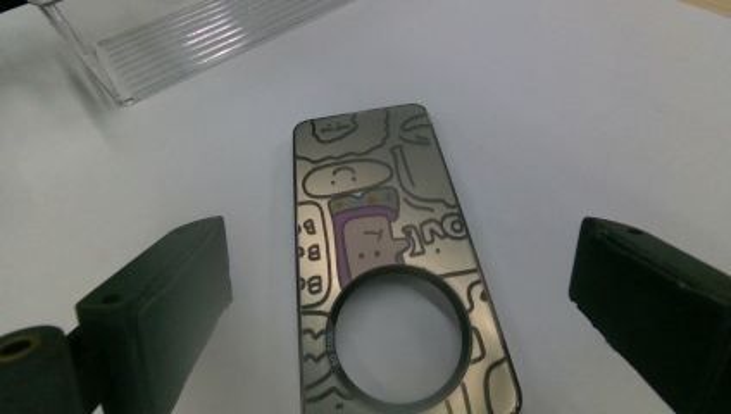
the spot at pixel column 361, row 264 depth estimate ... 0.163 m.
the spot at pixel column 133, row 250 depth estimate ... 0.192 m.
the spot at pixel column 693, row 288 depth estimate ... 0.063 m.
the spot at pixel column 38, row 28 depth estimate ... 0.330 m.
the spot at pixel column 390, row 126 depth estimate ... 0.211 m.
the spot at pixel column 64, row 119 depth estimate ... 0.256 m.
